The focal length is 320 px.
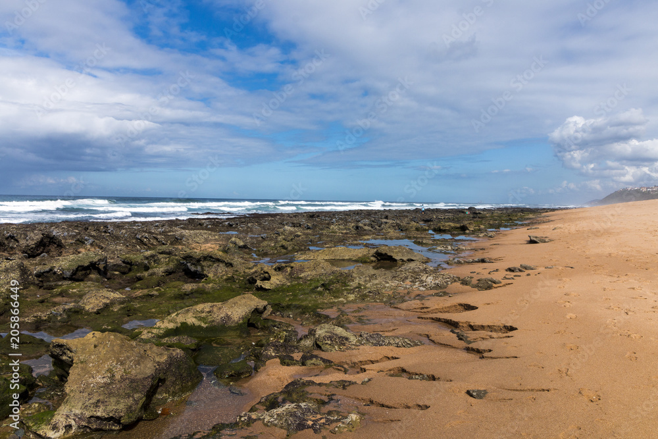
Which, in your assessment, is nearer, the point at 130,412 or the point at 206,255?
the point at 130,412

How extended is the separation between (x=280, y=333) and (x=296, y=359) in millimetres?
1271

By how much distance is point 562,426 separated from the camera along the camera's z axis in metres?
3.29

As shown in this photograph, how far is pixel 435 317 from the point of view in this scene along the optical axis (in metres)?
7.43

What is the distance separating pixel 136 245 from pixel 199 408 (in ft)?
46.8

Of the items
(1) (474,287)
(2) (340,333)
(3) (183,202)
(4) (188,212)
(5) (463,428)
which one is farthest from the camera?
(3) (183,202)

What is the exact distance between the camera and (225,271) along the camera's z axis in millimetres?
11891

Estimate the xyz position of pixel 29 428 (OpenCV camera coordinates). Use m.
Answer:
(-3.59, 2.51, 3.87)

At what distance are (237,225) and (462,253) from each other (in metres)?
19.5

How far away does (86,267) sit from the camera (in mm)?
10945

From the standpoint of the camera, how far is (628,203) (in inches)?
1806

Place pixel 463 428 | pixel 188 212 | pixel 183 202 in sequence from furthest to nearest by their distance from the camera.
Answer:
pixel 183 202 > pixel 188 212 > pixel 463 428

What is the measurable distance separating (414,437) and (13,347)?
287 inches

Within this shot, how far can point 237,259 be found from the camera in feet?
40.8

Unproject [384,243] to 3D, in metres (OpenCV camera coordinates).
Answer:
(3.55, 1.51, 20.56)

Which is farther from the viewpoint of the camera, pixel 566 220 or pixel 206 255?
pixel 566 220

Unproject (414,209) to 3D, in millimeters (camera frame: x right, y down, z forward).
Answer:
(16524, -1899, 62000)

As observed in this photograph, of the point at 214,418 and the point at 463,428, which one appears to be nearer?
the point at 463,428

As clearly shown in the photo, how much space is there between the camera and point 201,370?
220 inches

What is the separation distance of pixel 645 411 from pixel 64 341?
7.19 metres

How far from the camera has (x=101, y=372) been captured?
4.34 meters

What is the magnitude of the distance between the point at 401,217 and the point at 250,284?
99.2 feet

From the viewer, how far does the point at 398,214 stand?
4375cm
